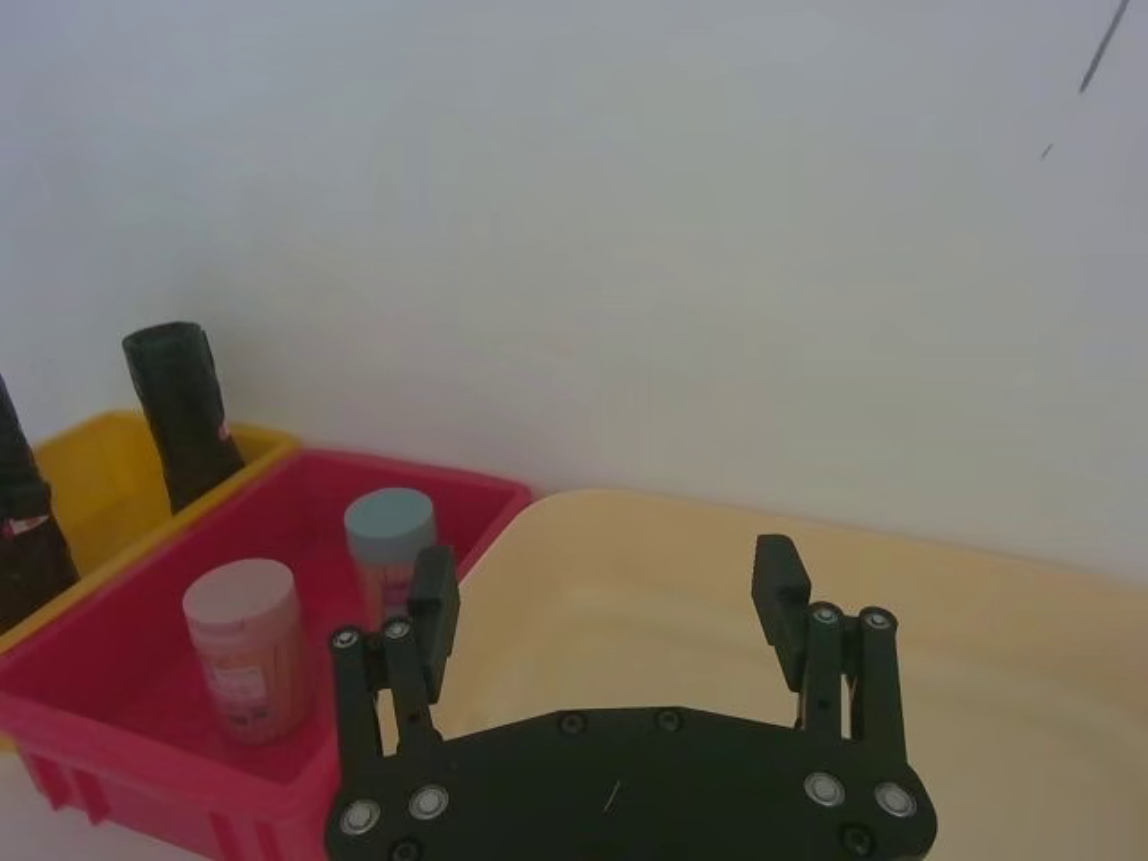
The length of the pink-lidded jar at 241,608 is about nine centimetres.
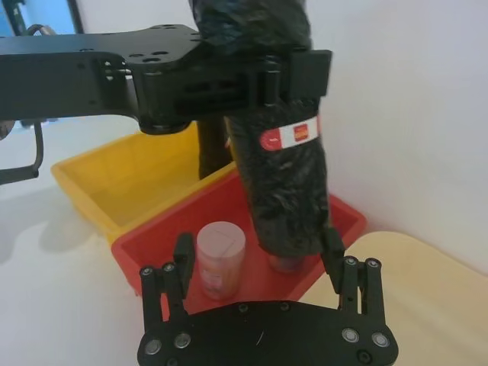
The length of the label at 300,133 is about three centimetres.
